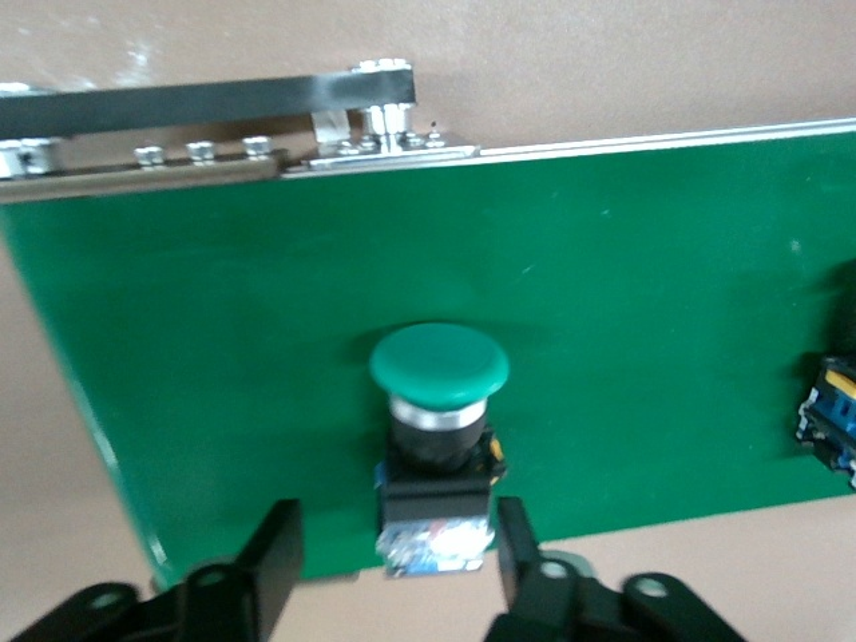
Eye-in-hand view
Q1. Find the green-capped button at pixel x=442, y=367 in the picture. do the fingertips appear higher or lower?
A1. In the picture, the fingertips appear lower than the green-capped button at pixel x=442, y=367.

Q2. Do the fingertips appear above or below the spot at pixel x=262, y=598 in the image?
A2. The fingertips appear above the spot at pixel x=262, y=598 in the image.

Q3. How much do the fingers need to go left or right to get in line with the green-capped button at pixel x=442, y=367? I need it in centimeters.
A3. Best guess: 1.3 cm right.

